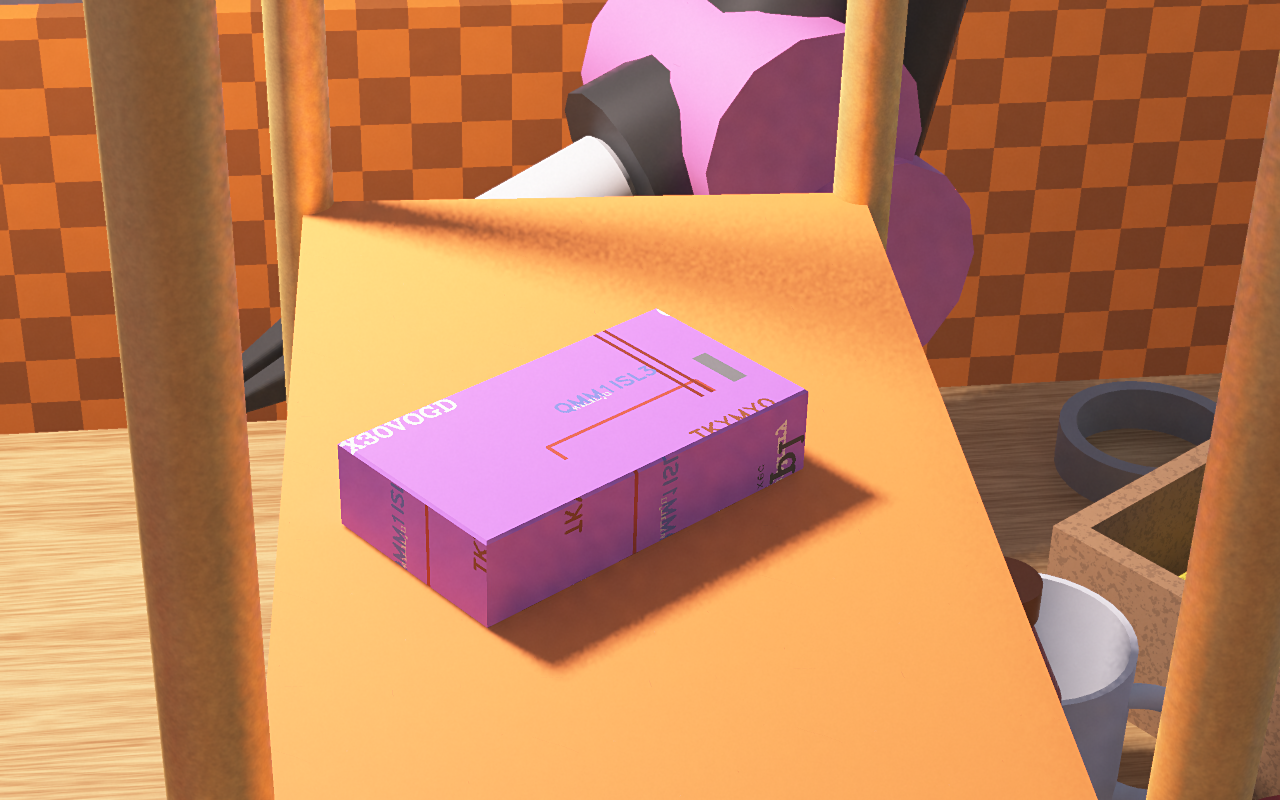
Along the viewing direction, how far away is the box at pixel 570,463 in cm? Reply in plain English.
Roughly 61.5 cm.
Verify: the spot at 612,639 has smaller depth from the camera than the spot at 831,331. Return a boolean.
true
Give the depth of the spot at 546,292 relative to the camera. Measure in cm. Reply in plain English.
Estimated at 75.3 cm.
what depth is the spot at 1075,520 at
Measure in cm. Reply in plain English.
Approximately 101.3 cm.
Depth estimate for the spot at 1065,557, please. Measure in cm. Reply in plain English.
About 100.9 cm from the camera.
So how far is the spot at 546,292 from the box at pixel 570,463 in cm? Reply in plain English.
Best guess: 14.8 cm.
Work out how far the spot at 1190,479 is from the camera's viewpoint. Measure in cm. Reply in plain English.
Close to 105.2 cm.
